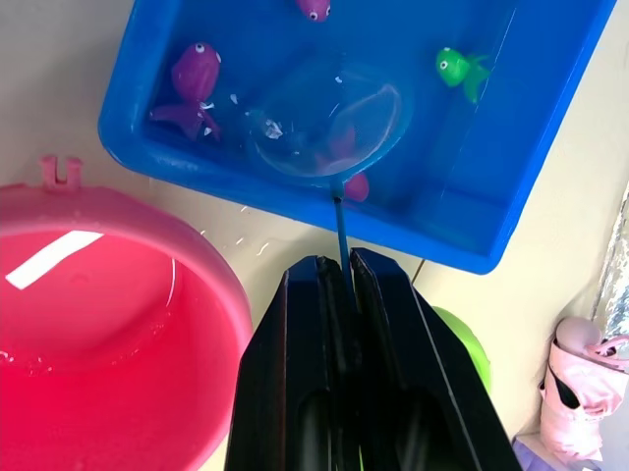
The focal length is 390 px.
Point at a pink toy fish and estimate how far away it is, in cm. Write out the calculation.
Position in the image: (195, 71)
Opposite edges: (184, 132), (185, 51)
Apparent size = sqrt((185 - 184)**2 + (132 - 51)**2) = 81 px
Actual size ~ 3.2 cm
Distance = focal length * actual size / apparent size = 390 * 3.2 / 81 = 15.4 cm
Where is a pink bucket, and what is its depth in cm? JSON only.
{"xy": [125, 321], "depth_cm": 18.5}
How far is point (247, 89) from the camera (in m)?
0.174
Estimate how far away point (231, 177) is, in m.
0.127
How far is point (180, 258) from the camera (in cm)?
10.9
